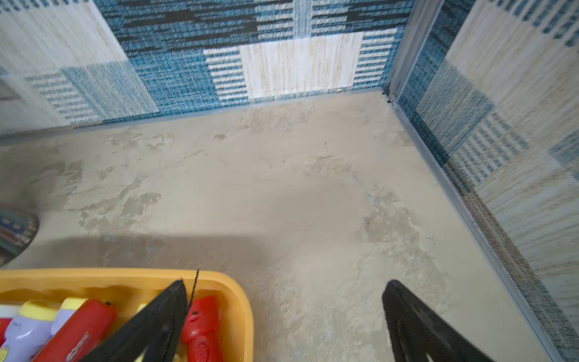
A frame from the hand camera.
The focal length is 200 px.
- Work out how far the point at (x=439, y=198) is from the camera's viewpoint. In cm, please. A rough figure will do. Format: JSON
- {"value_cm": 33}
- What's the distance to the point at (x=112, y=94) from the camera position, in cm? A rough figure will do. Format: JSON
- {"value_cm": 44}
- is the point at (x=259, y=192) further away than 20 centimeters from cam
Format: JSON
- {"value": true}
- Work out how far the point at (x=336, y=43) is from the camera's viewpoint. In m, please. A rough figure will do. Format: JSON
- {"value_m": 0.42}
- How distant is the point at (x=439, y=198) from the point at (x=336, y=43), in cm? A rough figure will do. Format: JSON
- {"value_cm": 34}
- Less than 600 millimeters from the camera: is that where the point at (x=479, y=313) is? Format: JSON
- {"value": true}
